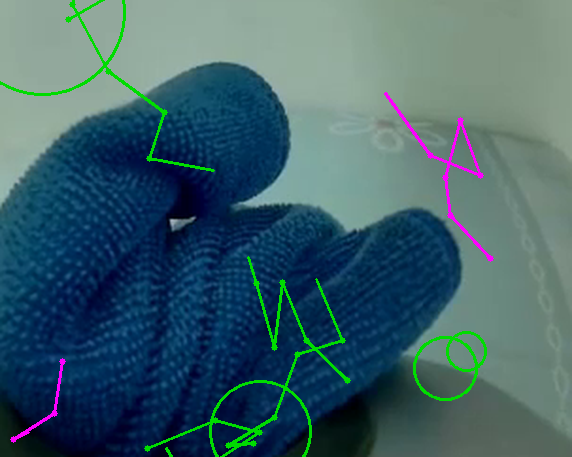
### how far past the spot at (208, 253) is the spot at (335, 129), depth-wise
31.4 cm

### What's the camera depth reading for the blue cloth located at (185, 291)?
6.3 cm

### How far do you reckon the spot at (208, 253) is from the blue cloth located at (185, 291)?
1.1 cm

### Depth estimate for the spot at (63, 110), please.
59.8 cm

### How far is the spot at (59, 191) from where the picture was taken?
4.1 cm

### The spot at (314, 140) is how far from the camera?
35.5 cm

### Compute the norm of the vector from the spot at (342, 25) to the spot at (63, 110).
76.5 cm

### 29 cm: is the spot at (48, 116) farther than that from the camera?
yes

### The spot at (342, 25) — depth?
35.9 cm

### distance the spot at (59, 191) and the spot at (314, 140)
33.9 cm

